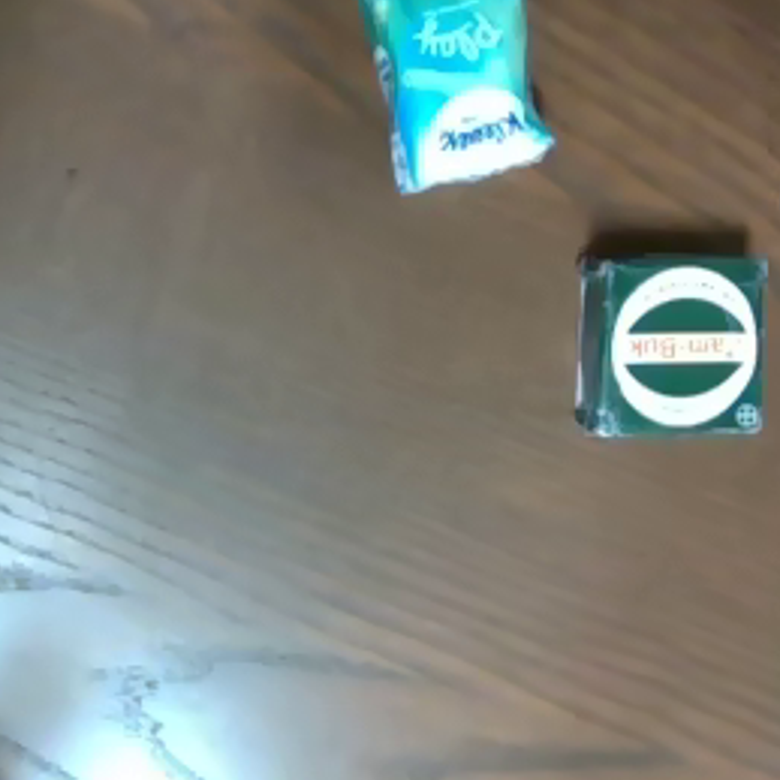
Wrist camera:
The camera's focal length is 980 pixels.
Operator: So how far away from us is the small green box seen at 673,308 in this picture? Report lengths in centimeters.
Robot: About 34.2 cm.
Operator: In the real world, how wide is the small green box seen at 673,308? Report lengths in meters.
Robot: I'd say 0.067 m.
